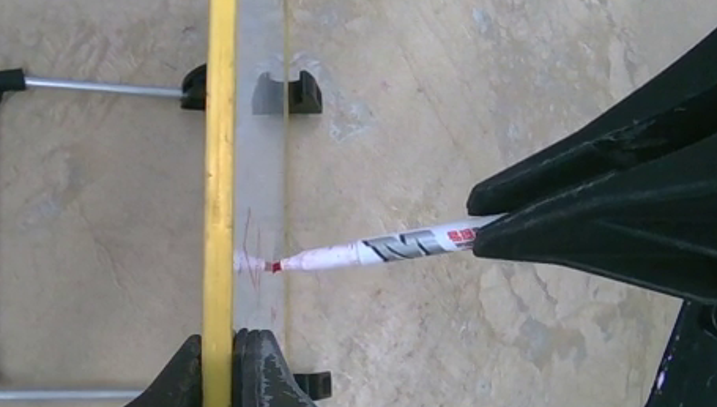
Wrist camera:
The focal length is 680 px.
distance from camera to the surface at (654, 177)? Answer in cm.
Approximately 19.7 cm.
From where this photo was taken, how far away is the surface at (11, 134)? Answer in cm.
Approximately 31.0 cm.
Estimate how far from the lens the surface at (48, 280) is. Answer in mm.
Approximately 304 mm.
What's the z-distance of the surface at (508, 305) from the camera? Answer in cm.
Approximately 40.2 cm.
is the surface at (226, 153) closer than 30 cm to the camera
Yep.
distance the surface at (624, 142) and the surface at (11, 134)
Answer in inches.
Approximately 10.4 in.
